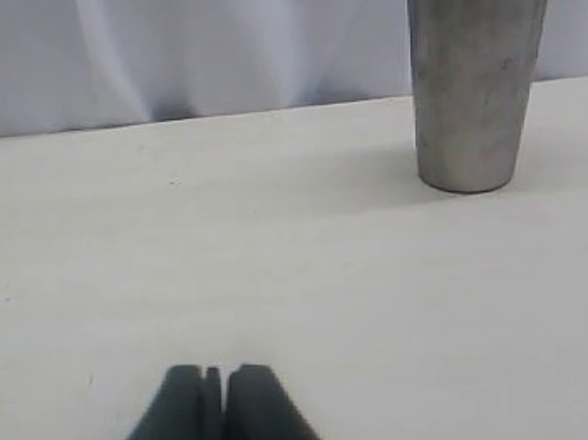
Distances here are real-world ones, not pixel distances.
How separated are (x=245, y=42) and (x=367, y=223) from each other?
0.218 m

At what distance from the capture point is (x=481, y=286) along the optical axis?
46.1 centimetres

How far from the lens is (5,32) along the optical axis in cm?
64.1

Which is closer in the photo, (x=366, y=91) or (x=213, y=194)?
(x=213, y=194)

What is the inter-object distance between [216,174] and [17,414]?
0.840 ft

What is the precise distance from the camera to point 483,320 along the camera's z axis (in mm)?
435

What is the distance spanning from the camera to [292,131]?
656 millimetres

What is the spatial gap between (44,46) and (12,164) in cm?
9.8

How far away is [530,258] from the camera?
481 millimetres

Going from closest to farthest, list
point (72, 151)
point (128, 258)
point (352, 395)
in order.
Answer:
point (352, 395)
point (128, 258)
point (72, 151)

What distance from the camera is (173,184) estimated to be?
23.25 inches

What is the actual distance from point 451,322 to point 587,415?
0.277 feet

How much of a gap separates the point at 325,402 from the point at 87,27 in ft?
1.278

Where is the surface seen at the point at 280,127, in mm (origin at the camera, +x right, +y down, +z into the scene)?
(-11, -74, 662)

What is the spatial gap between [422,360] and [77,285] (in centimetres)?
21.0

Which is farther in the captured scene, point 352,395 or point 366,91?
point 366,91

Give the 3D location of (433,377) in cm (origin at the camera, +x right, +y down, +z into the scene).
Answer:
(6.6, 7.5, 39.9)

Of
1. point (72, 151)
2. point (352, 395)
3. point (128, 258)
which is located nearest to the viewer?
point (352, 395)

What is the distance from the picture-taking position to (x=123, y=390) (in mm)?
404

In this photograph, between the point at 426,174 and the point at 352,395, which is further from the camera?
the point at 426,174

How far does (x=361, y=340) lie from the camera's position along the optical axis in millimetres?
426

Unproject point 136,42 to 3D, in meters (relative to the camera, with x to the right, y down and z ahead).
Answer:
(-0.126, -0.142, 0.656)

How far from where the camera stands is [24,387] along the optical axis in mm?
411
